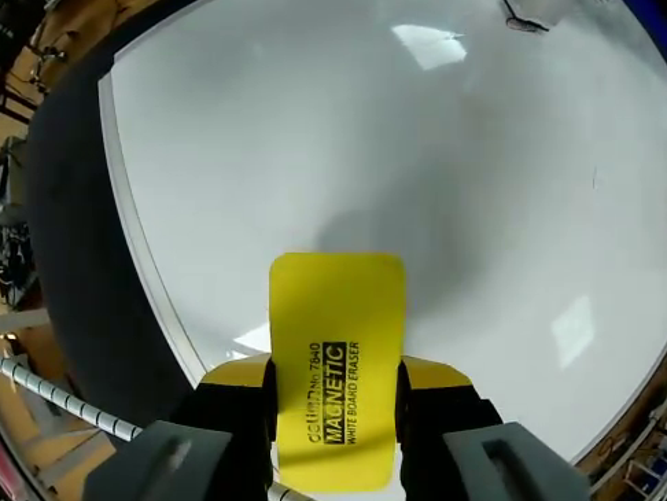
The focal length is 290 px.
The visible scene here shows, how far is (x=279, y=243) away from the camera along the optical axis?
0.166 metres

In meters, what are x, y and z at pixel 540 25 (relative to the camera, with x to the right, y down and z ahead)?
(0.210, -0.224, 0.166)

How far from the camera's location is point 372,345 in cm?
9.2

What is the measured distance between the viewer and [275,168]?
0.550ft

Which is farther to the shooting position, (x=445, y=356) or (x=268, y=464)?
(x=445, y=356)

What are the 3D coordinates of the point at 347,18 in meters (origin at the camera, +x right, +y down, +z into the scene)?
(0.011, -0.177, 0.169)

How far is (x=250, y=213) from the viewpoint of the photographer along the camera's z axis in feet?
0.548

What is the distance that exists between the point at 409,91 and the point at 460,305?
0.467 feet

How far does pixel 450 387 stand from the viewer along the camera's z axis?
0.076 meters

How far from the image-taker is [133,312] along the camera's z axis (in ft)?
0.551

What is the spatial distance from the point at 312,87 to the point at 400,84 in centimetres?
5.9

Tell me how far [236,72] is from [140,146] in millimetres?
90

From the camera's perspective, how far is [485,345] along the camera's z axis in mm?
162

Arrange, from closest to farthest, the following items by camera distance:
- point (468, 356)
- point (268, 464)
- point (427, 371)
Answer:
point (268, 464), point (427, 371), point (468, 356)

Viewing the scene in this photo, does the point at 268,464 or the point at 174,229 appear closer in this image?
the point at 268,464

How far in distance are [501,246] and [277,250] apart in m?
0.140

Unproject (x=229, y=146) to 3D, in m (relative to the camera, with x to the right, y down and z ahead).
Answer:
(-0.067, -0.066, 0.168)

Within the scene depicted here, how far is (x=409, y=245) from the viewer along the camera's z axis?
16.5 centimetres

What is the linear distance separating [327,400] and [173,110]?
0.207 meters

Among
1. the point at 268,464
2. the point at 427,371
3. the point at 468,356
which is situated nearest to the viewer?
the point at 268,464

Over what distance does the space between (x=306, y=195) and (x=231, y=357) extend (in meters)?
0.111

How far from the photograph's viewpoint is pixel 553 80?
165 mm

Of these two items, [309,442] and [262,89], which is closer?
[309,442]
